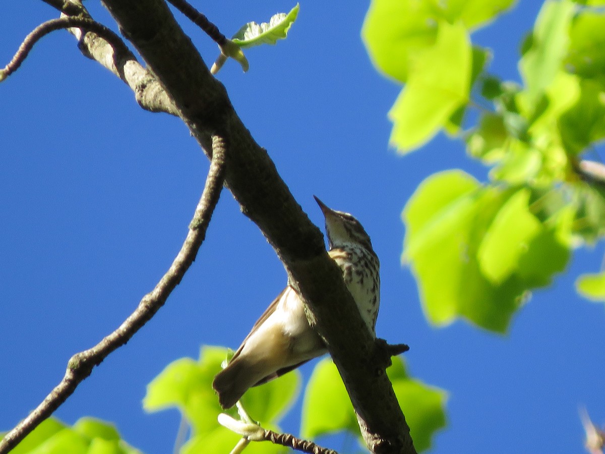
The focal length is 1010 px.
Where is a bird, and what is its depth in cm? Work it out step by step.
Position in the image: (290, 319)
Opposite edges: (221, 406), (370, 241)
Span in pixels = sqrt((370 - 221)^2 + (406 - 241)^2) = 222 px
Real span: about 13.0 cm
Depth = focal length * real span / span in pixels = 1010 * 13.0 / 222 = 59.1 cm
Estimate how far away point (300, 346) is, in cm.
57.3
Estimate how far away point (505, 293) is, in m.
0.356
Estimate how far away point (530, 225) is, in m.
0.345
